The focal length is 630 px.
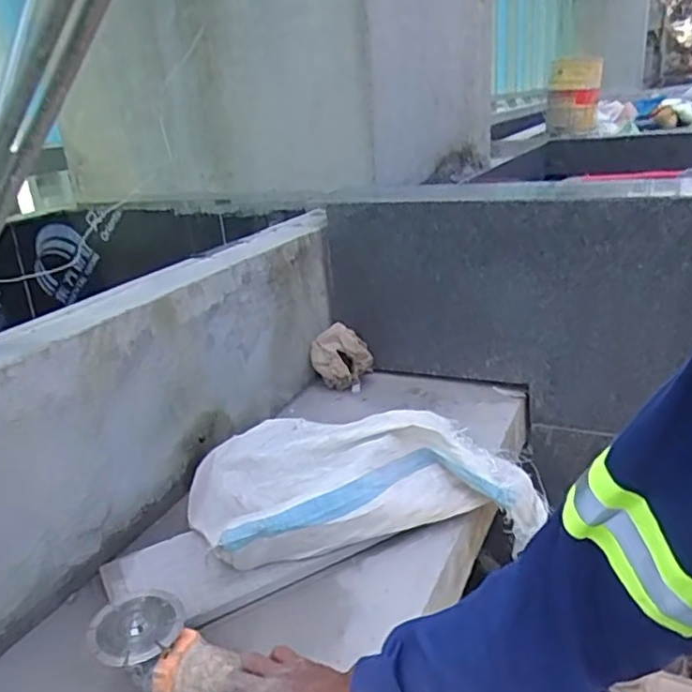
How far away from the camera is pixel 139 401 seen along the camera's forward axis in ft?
3.25

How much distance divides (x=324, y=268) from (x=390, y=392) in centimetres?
33.2

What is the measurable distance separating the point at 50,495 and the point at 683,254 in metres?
1.14

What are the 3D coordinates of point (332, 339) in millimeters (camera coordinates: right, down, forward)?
(-31, -14, 1421)

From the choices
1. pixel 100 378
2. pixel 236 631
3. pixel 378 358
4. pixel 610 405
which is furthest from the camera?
pixel 378 358

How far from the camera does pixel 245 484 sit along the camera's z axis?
37.13 inches

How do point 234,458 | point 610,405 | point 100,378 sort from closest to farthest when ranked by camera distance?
point 100,378 → point 234,458 → point 610,405

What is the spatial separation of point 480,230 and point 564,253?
17.5 cm

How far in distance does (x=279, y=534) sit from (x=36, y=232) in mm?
1620

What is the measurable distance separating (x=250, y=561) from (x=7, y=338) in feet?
1.50

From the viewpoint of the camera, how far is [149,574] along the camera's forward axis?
2.935ft

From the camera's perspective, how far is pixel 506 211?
1272 millimetres

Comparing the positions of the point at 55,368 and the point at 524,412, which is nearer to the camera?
the point at 55,368

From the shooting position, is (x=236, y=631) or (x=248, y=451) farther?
(x=248, y=451)

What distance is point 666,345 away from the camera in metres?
1.24

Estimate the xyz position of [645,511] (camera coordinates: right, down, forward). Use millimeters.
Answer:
(162, 90, 339)

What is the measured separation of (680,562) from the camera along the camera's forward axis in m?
0.33

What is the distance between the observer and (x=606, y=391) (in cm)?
131.6

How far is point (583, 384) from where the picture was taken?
1327 mm

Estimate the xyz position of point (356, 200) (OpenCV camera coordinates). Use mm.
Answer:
(25, -333, 1441)

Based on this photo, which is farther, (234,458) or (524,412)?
(524,412)

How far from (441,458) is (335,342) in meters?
0.51

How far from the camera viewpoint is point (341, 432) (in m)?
1.00
